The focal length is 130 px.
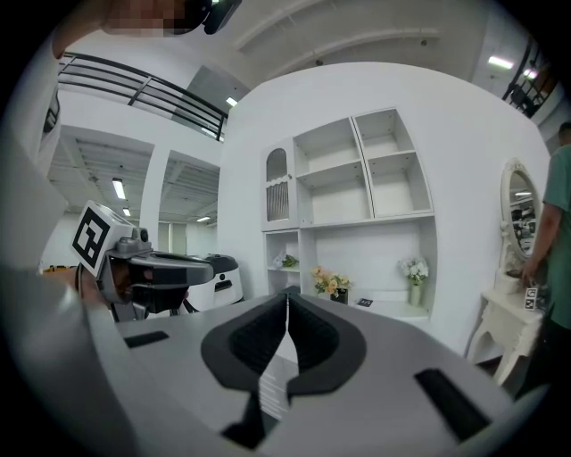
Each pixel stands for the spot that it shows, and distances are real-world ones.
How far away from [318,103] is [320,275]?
4.889 ft

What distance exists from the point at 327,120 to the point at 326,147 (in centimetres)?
29.0

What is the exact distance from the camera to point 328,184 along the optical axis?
94.2 centimetres

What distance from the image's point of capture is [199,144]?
1.64 metres

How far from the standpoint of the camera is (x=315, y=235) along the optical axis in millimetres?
1008

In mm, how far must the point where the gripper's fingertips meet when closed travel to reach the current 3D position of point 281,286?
1005

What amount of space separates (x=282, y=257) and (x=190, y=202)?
4.48m

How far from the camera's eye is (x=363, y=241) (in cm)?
82.1

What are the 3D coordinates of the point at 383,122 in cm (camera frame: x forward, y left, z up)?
(62.3, -60.9, 67.6)

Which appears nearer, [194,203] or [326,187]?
[326,187]

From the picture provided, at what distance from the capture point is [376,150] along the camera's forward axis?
77.2cm

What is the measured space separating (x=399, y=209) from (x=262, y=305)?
0.95m

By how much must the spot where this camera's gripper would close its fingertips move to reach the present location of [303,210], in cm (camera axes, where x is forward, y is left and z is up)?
(76.6, -11.1, 17.2)

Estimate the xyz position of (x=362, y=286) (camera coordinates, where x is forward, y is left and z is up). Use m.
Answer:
(0.799, -0.502, -0.393)

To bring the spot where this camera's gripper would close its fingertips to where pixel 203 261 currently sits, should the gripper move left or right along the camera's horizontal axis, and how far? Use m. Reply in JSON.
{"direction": "left", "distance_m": 0.108}

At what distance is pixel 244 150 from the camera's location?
1.58 metres

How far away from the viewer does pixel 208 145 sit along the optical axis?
1.77 metres

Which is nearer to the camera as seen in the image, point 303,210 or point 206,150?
point 303,210

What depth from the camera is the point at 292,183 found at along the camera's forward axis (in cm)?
82.9

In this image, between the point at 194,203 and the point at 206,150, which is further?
the point at 194,203

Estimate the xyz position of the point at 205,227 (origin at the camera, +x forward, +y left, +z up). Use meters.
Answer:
(6.046, 4.037, 0.062)

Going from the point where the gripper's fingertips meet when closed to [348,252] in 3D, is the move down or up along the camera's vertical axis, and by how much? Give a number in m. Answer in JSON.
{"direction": "down", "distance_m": 0.109}

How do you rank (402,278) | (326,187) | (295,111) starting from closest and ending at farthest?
(402,278) < (326,187) < (295,111)

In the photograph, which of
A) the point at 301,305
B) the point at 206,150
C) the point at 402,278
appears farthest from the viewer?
the point at 206,150

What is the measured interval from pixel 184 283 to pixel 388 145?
1.20 meters

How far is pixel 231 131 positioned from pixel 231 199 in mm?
1260

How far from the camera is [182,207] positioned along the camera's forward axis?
4.18 meters
